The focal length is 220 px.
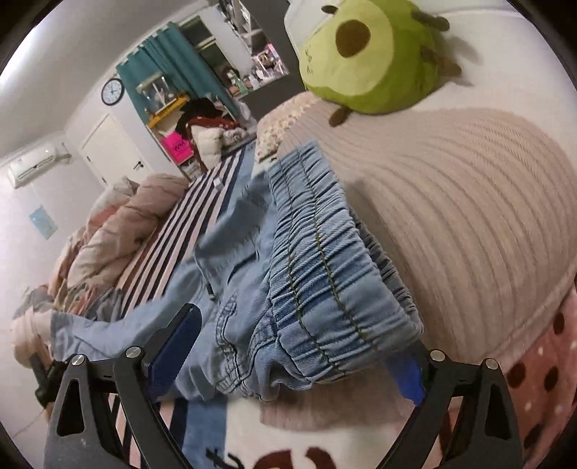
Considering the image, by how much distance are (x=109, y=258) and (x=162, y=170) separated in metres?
2.538

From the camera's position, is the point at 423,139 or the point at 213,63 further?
the point at 213,63

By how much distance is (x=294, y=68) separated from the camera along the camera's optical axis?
1037 mm

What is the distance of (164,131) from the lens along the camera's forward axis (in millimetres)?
2328

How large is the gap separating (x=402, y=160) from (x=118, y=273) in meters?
0.998

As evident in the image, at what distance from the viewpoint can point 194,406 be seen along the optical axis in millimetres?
203

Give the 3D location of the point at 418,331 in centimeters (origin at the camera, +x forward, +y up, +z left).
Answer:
(6.9, -3.3, -5.1)

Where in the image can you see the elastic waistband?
(317, 274)

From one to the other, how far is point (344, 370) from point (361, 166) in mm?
207

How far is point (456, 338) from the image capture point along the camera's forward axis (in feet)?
0.297

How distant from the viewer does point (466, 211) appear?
101 millimetres

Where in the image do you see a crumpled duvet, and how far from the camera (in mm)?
(123,231), 757 mm

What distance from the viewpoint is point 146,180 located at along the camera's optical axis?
0.950 m

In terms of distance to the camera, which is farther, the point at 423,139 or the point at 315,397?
the point at 423,139

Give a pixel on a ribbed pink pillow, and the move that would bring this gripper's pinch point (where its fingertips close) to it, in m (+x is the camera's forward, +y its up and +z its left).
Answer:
(469,202), offset (-0.029, 0.063, -0.115)

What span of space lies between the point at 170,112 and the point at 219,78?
0.763m

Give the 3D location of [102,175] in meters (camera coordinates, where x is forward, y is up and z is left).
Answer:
(2.563, 1.125, 2.918)

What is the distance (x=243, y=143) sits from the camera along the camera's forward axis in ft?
5.695

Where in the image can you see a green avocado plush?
(371,54)

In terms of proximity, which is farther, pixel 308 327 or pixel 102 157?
pixel 102 157

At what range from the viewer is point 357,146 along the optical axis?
0.273m
